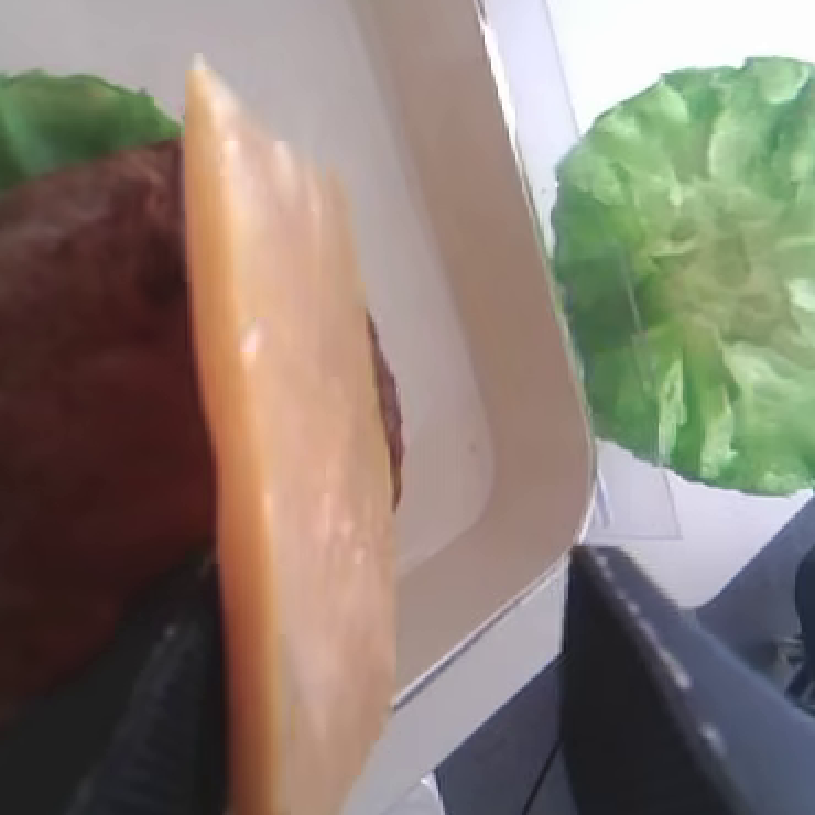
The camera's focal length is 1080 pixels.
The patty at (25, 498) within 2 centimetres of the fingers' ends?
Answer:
No
